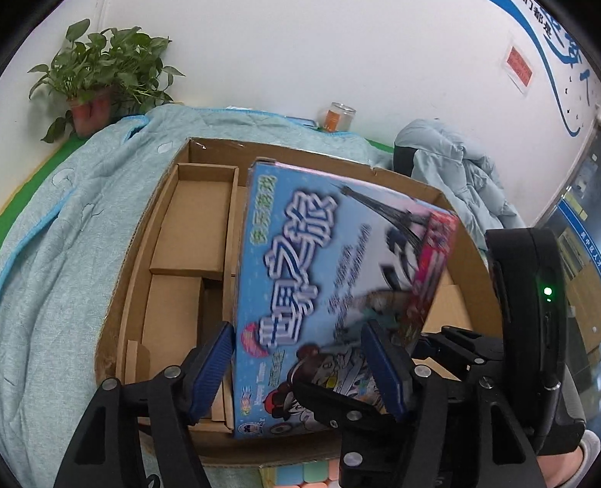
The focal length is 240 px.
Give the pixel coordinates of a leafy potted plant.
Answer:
(103,69)

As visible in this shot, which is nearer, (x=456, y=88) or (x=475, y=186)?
(x=475, y=186)

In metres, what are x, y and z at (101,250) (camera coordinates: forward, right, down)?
(0.261, -0.299, 0.002)

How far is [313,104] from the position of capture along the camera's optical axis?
73.9cm

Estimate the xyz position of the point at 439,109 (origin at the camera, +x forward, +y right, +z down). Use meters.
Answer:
(0.777, 0.603, -0.603)

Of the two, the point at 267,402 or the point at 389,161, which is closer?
the point at 267,402

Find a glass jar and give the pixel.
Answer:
(339, 117)

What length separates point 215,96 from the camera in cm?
64.7

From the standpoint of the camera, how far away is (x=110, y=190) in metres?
0.332

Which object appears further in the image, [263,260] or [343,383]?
[343,383]

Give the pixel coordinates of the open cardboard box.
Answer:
(207, 150)

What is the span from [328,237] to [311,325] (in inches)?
1.64

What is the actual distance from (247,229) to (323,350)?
0.228 ft

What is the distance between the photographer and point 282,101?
2.345ft

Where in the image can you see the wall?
(299, 54)

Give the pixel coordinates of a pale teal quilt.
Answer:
[69, 245]

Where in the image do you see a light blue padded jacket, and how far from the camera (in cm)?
(452,165), 43.8 cm

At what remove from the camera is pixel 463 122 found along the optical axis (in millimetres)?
823

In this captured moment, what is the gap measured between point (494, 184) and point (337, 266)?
623mm

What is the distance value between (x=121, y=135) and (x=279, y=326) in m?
0.584

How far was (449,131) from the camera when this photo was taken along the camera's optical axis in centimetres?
49.8

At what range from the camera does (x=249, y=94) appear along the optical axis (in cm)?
67.2

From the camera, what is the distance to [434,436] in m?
0.039
